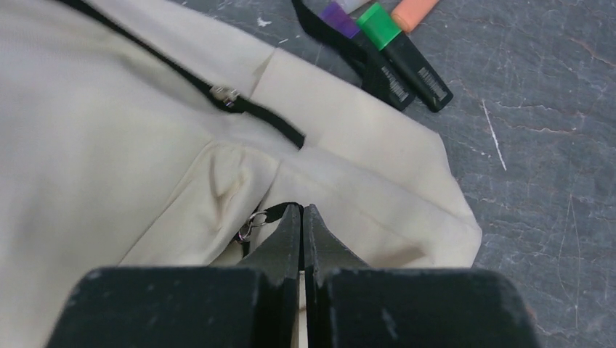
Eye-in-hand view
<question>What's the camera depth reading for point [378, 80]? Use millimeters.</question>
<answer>260</answer>
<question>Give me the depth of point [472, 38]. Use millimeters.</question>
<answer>290</answer>
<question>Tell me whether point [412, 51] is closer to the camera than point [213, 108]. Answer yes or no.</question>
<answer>No</answer>
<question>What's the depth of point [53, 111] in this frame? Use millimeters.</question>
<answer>177</answer>
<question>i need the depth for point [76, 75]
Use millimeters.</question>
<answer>182</answer>
